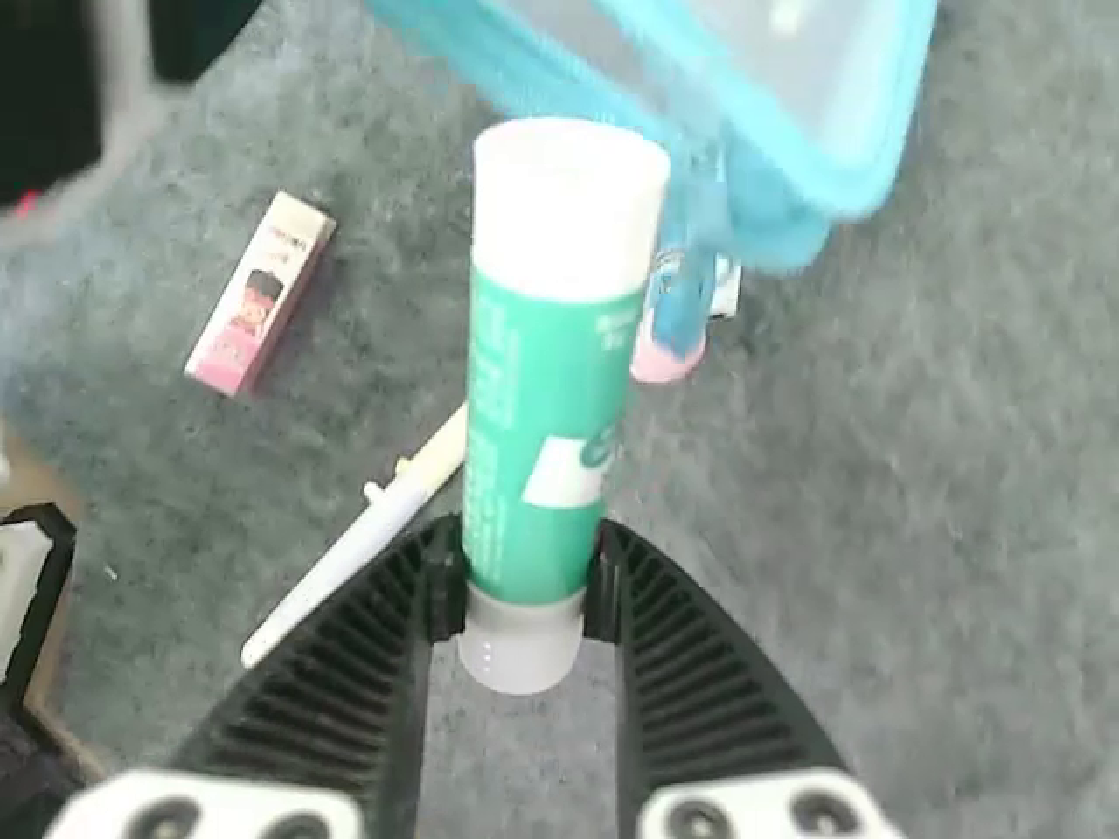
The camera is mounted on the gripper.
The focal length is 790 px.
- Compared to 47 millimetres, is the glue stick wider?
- no
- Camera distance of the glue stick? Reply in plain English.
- Measured from the camera, the glue stick is 98 millimetres away.
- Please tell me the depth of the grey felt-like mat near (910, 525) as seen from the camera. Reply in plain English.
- The distance from the camera to the grey felt-like mat is 258 millimetres.
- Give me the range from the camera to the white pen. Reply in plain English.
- The camera's distance to the white pen comes out to 239 millimetres.
